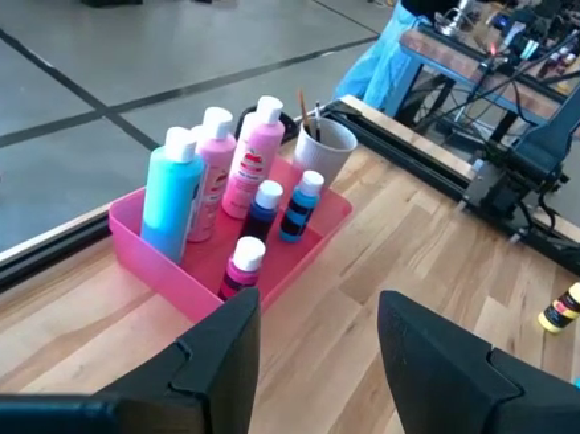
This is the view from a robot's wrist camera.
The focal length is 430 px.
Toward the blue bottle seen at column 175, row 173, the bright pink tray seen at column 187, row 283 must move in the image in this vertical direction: up.
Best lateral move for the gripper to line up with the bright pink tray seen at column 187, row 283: left.
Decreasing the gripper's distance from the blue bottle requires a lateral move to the left.
